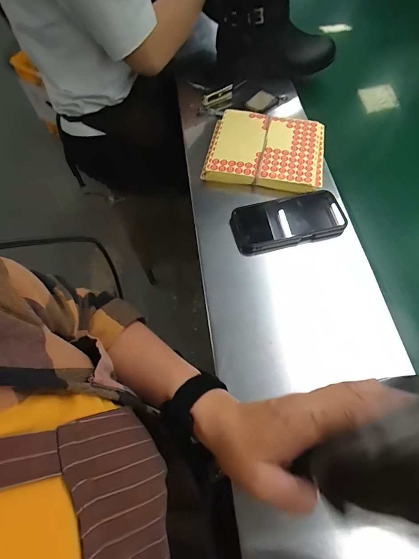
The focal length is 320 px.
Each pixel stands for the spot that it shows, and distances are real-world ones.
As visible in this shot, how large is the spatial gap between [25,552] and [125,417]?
9.7 centimetres

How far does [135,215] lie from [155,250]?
17.0 centimetres

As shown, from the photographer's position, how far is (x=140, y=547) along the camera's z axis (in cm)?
24.7

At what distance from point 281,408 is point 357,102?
7.336 ft

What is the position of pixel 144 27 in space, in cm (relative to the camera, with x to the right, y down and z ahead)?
(-11.7, -45.1, 58.3)

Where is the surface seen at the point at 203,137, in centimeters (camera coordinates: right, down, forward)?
(-1.4, -35.4, 80.9)

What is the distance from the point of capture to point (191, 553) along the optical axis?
0.319 m

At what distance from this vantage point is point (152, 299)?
1262 millimetres

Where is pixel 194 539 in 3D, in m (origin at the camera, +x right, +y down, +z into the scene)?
(-0.015, 0.259, 0.324)

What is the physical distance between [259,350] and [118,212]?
67.9cm

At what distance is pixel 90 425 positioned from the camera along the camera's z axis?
0.213 m

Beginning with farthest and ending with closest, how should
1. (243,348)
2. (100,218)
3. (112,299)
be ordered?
1. (100,218)
2. (243,348)
3. (112,299)

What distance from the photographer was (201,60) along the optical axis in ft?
2.507

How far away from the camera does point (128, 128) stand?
69.8 centimetres

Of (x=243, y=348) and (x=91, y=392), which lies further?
(x=243, y=348)

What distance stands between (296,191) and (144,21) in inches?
15.86

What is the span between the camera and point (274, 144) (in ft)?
1.856

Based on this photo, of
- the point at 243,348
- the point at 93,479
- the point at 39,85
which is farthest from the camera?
the point at 39,85

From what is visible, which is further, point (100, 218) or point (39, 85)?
point (39, 85)

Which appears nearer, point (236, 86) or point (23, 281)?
point (23, 281)

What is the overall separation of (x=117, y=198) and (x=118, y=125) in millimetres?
229

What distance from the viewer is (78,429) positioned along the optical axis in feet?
0.671

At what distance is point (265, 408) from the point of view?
0.260m
